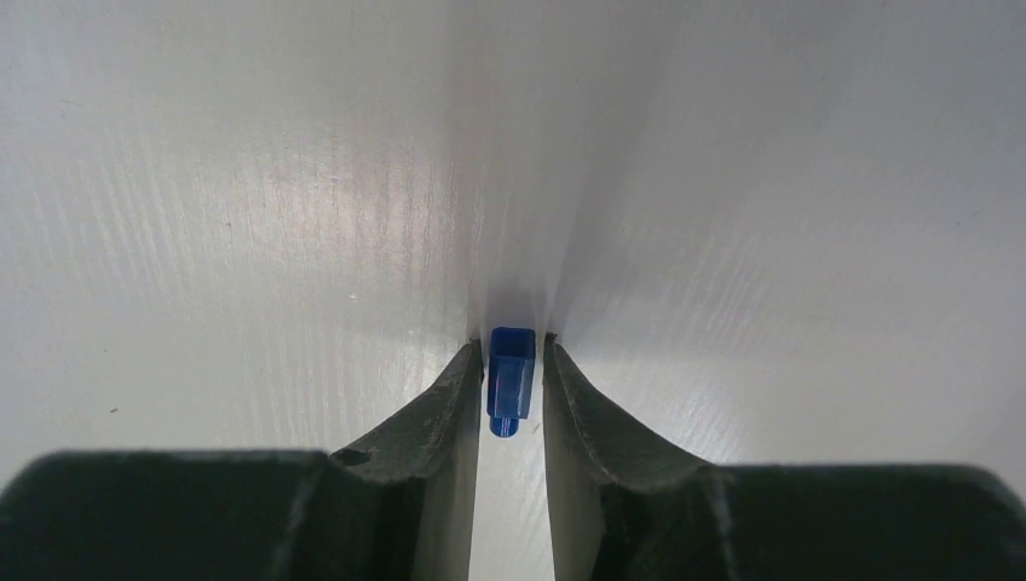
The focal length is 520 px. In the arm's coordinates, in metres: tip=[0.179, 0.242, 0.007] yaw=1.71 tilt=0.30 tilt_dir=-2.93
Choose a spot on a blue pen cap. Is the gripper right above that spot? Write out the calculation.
Blue pen cap: pixel (511, 350)
Going straight down, the gripper lands at: (512, 349)
Offset right in the image ≈ 0.000 m
Offset up in the image ≈ 0.004 m
Image right, in the arm's axes = (cos(yaw), sin(yaw)) = (cos(1.71), sin(1.71)) = (-0.139, 0.990)
Image up, in the arm's axes = (-sin(yaw), cos(yaw)) = (-0.990, -0.139)
Move = offset right × image right + offset up × image up = 0.000 × (-0.139, 0.990) + 0.004 × (-0.990, -0.139) = (-0.004, -0.001) m
Target = tip + move = (0.179, 0.242) + (-0.004, -0.001) = (0.175, 0.241) m
Length of the move = √((-0.004)² + (-0.001)²) = 0.004 m
Lined up (within 0.02 m)? 0.004 < 0.02, so yes
